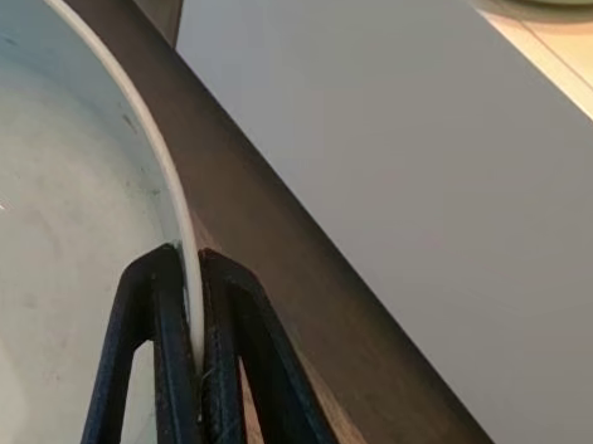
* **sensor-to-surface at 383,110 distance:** 68.6 cm
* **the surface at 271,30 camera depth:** 76.5 cm
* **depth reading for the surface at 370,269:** 79.1 cm
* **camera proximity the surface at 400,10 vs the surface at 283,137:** the surface at 400,10
